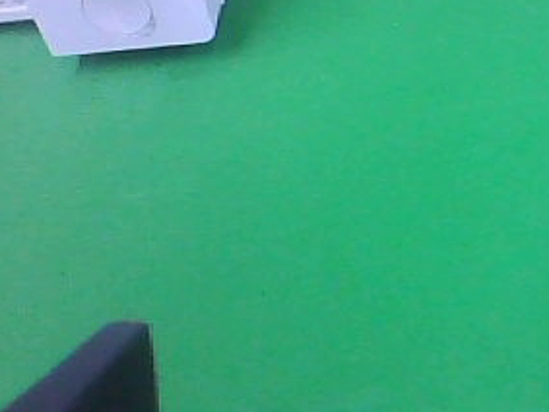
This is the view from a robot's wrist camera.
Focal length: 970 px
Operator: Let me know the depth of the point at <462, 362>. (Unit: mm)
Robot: 406
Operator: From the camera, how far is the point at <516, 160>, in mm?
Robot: 466
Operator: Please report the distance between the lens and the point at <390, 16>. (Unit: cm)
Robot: 54.7
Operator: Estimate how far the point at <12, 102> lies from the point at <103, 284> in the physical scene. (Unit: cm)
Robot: 14.6
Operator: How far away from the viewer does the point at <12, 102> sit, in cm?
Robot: 56.1
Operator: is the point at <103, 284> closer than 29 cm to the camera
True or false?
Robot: false
